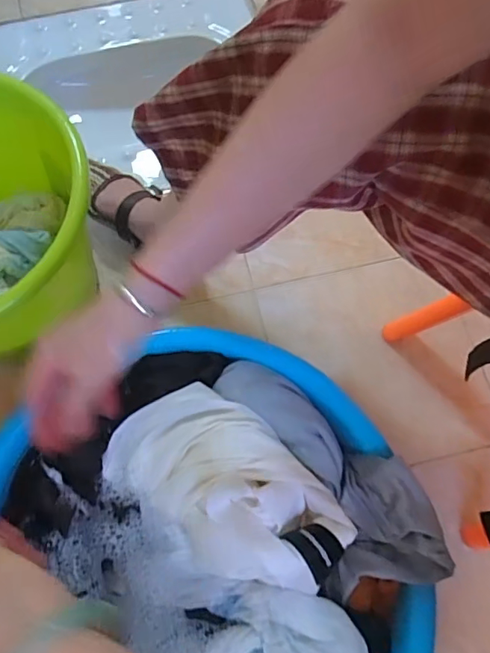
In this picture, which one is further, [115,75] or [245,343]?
[115,75]

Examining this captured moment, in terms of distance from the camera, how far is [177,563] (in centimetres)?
56.2

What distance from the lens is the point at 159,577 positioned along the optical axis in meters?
0.557

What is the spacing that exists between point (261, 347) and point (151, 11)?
28.62 inches

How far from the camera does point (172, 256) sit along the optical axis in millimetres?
324

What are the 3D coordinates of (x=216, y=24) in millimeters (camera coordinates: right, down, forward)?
(-59, -606, 950)

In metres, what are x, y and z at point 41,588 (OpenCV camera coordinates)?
(-0.109, 0.136, 0.265)

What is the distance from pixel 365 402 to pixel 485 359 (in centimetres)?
27.6

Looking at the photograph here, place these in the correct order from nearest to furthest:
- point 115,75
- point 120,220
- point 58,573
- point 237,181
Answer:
1. point 237,181
2. point 58,573
3. point 120,220
4. point 115,75

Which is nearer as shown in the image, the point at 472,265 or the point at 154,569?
the point at 472,265

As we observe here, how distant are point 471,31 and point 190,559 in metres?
0.535

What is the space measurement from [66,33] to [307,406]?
0.816 m

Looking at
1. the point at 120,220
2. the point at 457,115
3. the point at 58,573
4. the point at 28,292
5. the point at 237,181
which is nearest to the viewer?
the point at 237,181

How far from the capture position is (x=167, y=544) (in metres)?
0.564

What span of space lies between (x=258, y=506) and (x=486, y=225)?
0.326 metres

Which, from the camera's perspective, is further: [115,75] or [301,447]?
[115,75]

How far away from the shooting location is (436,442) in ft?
2.535

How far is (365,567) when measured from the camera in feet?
1.778

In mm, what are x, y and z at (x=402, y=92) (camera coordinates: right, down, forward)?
(93, -143, 304)

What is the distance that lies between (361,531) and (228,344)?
24.3 centimetres

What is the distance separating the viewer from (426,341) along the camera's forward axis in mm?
794

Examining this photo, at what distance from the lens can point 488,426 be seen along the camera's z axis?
2.580 ft

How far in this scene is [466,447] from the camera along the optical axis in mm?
776
